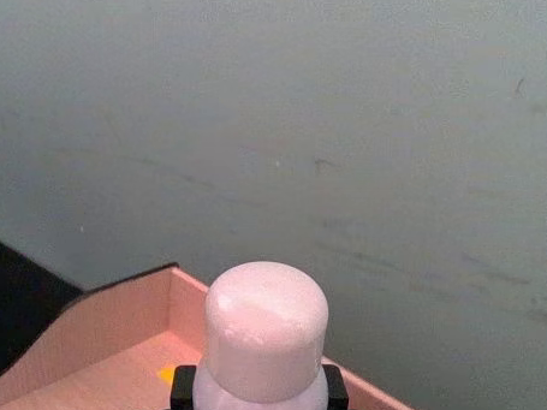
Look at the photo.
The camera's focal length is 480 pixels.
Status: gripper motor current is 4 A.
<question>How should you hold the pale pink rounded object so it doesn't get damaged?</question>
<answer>Gently, with a steady grip</answer>
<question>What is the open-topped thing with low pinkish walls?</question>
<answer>A tray or open box</answer>
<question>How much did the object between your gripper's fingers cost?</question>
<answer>I can't tell its price from the photo.</answer>
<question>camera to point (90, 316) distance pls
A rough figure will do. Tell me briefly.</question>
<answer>0.29 metres from the camera.</answer>
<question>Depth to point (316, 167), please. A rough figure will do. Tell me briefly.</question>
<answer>Around 0.34 metres.</answer>
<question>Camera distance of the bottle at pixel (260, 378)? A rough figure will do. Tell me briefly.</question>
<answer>Around 0.12 metres.</answer>
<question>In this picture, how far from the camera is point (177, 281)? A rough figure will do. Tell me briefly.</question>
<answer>Approximately 0.34 metres.</answer>
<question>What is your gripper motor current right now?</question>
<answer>4 A</answer>
